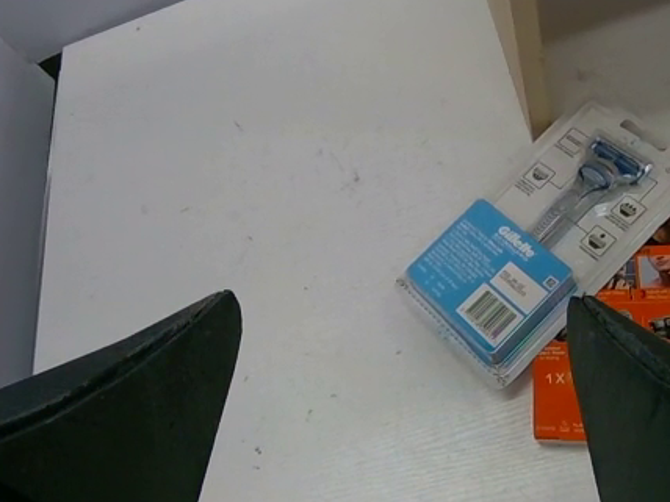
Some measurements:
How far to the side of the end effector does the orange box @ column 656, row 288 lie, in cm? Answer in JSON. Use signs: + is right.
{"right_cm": 13.9}
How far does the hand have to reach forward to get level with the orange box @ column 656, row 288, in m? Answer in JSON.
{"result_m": 0.125}
